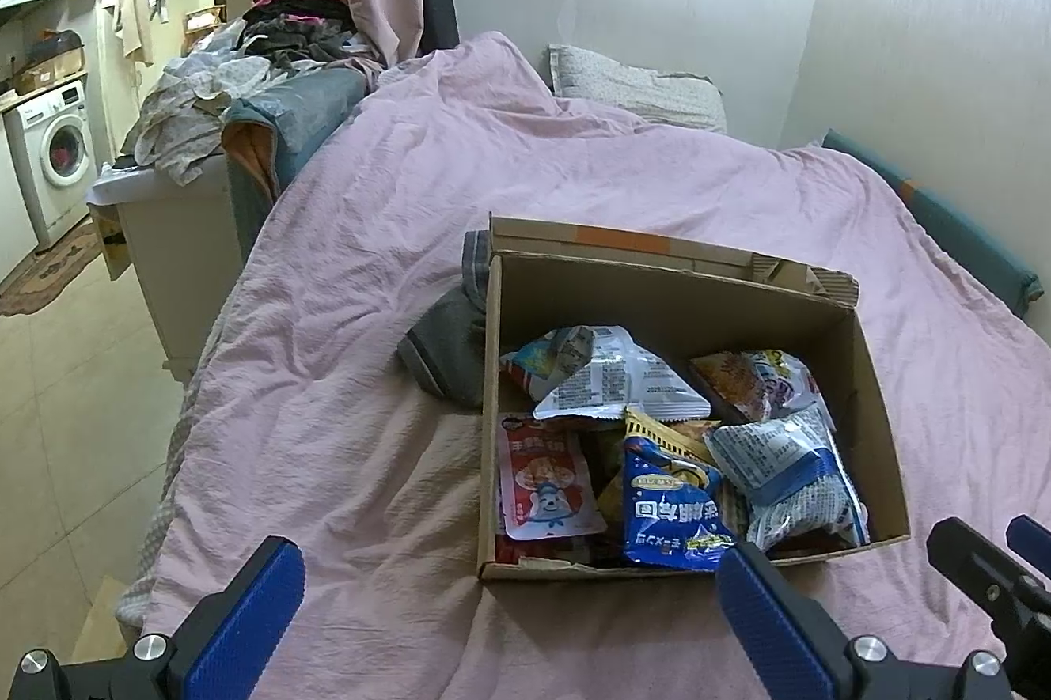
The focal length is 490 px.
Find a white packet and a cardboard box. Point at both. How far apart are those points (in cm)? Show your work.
White packet: at (626, 376), depth ≈ 28.6 cm
Cardboard box: at (684, 297), depth ≈ 31.0 cm
Difference across the image ≈ 7.4 cm
Depth difference = 31.0 - 28.6 = 2.4 cm
Total distance = sqrt(difference across the image^2 + depth difference^2) = sqrt(7.4^2 + 2.4^2) = 7.8 cm
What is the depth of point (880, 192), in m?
0.87
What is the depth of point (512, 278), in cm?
29.9
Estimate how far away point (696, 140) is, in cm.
92.9
